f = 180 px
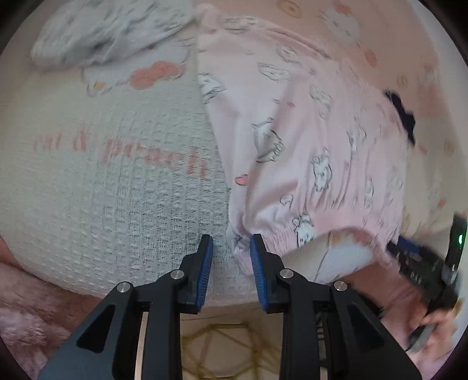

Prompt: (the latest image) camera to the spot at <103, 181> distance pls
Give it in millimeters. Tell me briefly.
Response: It's roughly 116 millimeters from the lens.

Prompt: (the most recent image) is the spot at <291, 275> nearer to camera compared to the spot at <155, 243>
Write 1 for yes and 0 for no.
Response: 1

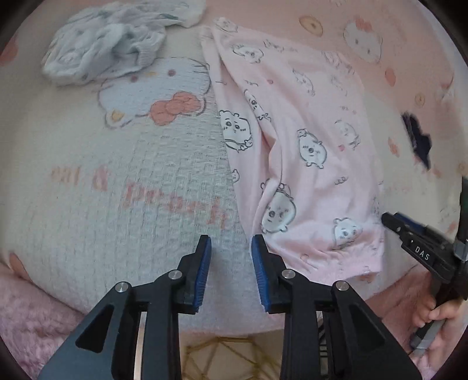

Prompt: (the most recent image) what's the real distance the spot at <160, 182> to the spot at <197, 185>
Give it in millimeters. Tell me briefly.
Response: That's roughly 32 millimeters.

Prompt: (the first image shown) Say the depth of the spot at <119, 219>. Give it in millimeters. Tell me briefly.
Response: Looks like 116 millimeters.

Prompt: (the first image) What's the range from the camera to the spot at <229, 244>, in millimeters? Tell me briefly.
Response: I'd estimate 133 millimeters.

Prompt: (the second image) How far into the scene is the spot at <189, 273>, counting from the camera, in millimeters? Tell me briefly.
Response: 83 millimeters from the camera.

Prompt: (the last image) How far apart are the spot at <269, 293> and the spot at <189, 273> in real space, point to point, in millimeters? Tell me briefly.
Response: Around 40 millimeters, point to point.

